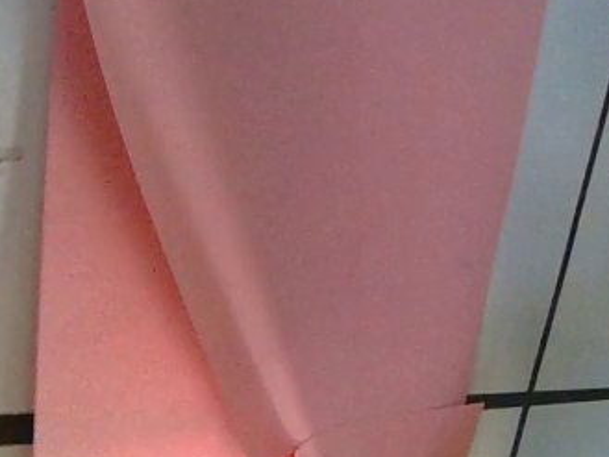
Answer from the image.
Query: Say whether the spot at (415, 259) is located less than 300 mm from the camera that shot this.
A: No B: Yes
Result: B
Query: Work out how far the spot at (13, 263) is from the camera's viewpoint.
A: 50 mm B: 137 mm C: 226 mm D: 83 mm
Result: D
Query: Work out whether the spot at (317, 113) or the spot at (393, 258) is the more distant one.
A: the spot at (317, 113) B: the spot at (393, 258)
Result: B
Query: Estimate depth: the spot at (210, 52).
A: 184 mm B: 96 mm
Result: B
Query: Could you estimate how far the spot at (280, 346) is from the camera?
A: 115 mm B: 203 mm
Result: A
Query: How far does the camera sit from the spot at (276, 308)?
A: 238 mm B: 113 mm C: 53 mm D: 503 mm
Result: B
